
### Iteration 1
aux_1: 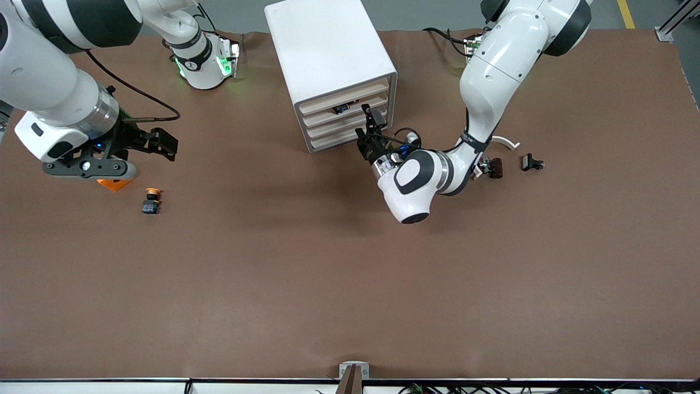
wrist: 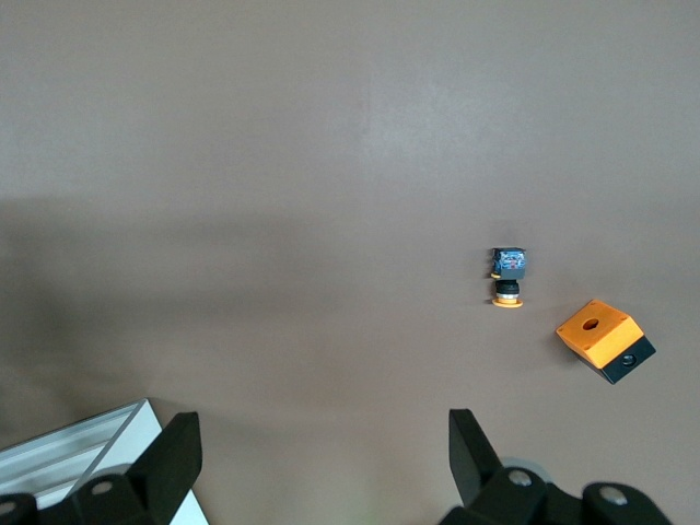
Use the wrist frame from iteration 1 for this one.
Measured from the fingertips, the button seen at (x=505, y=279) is 444 mm away.

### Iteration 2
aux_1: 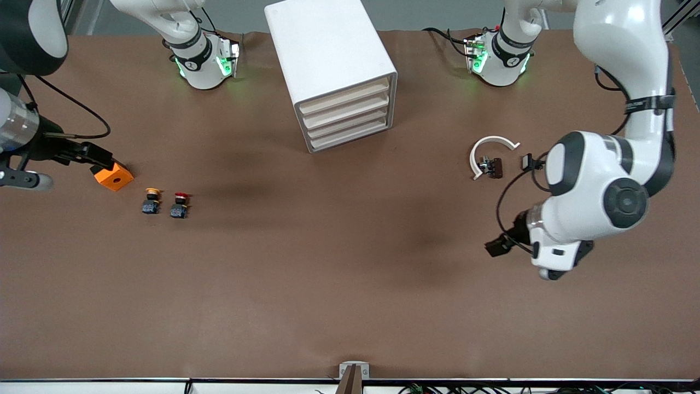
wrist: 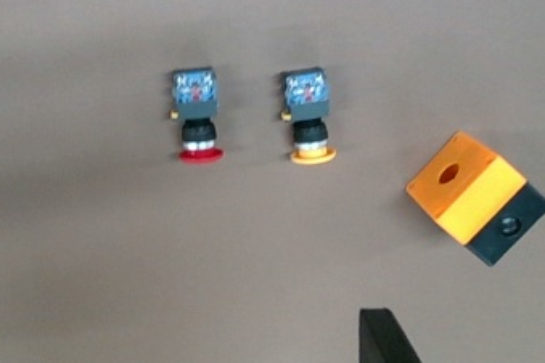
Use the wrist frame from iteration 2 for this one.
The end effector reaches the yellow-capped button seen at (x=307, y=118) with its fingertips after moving 88 mm to the right, 1 mm up and 351 mm forward.
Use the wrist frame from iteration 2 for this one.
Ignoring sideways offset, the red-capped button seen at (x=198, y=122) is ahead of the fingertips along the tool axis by 353 mm.
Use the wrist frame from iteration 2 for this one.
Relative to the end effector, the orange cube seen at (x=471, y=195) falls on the right.
